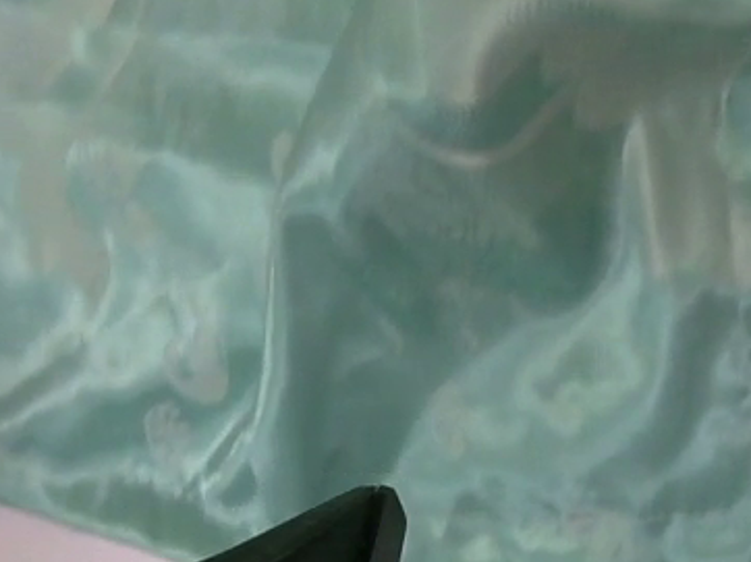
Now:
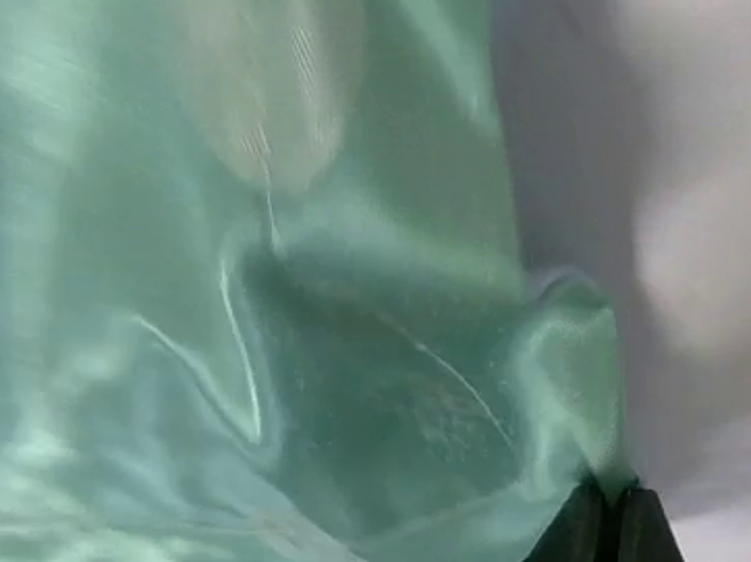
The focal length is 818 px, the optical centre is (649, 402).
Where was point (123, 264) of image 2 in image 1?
[438, 361]
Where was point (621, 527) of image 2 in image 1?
on the gripper
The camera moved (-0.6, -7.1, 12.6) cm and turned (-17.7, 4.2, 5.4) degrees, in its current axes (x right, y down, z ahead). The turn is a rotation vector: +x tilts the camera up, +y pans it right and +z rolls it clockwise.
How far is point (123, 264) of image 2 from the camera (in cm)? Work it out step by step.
Match in image 1: (438, 361)
Lens distortion: too large to triangulate
Depth by eye ≈ 15.1 cm
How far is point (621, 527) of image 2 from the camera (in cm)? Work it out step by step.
Match in image 1: it moves with the camera, so can't triangulate
Depth by eye ≈ 12.4 cm
